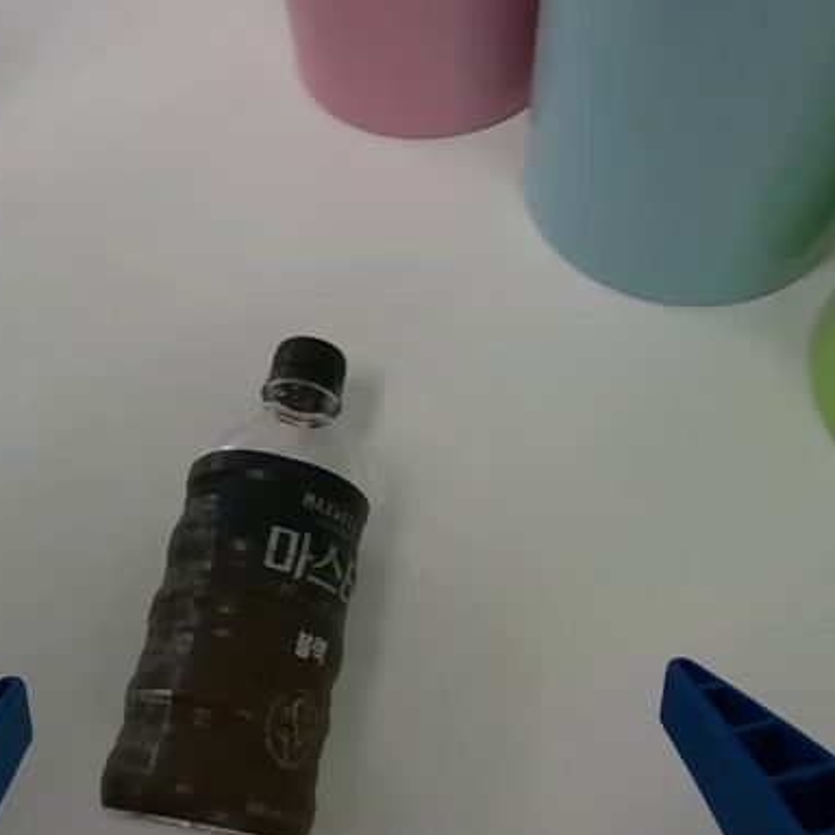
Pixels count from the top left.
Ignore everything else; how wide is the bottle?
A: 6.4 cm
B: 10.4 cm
A
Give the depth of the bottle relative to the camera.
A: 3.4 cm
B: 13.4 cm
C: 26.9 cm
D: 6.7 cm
C
